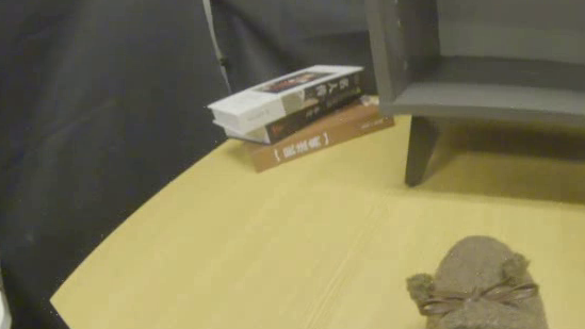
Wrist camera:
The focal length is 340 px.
Question: At what distance from the camera does the spot at pixel (363, 272) appear?
A: 14.8 centimeters B: 29.8 centimeters C: 60.1 centimeters D: 7.3 centimeters
Answer: B

Question: At what distance from the camera does the spot at pixel (358, 187) appear?
A: 27.1 centimeters B: 72.5 centimeters C: 44.3 centimeters D: 16.6 centimeters
Answer: C

Question: At what distance from the camera does the open cabinet @ (538, 25) appear?
A: 61.7 centimeters B: 41.0 centimeters
Answer: B

Question: At what distance from the camera does the bench @ (229, 282) appear?
A: 33.7 centimeters B: 49.6 centimeters
Answer: A

Question: At what distance from the camera does the spot at pixel (198, 140) appear?
A: 50.2 centimeters B: 94.8 centimeters
Answer: B

